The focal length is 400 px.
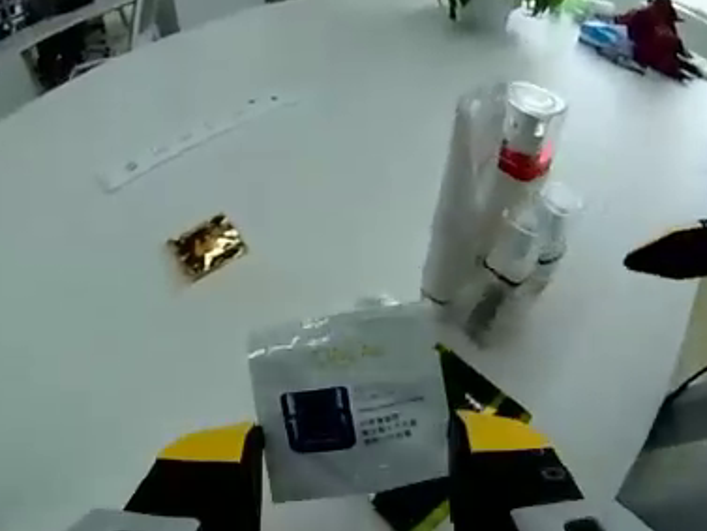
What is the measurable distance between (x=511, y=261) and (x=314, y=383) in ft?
0.470

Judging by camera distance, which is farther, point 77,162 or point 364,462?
point 77,162

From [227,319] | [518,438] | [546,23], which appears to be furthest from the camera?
[546,23]

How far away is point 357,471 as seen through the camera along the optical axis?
11.3cm

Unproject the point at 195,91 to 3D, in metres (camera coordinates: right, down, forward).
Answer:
(-0.260, -0.285, 0.574)

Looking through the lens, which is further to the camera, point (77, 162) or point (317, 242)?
point (77, 162)

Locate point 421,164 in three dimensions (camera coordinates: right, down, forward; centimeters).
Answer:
(7.5, -11.1, 42.4)

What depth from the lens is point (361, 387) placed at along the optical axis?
0.121 metres

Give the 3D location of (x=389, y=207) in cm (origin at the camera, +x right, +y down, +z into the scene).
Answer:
(3.5, -5.6, 38.1)

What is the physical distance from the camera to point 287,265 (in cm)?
33.7

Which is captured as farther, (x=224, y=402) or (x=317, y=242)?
(x=317, y=242)

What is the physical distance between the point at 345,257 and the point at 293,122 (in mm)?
241

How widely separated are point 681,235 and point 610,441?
163 mm

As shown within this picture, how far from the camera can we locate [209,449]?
0.290 feet

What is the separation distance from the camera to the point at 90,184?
1.391 feet

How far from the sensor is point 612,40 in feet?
2.350

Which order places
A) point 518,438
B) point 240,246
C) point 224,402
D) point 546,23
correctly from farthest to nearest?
point 546,23, point 240,246, point 224,402, point 518,438

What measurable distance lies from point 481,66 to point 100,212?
0.639 meters

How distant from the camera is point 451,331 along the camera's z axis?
290 mm

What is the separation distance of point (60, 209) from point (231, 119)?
263mm

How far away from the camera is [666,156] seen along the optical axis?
0.455 m

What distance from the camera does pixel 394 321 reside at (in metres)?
0.129

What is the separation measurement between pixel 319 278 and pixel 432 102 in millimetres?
338
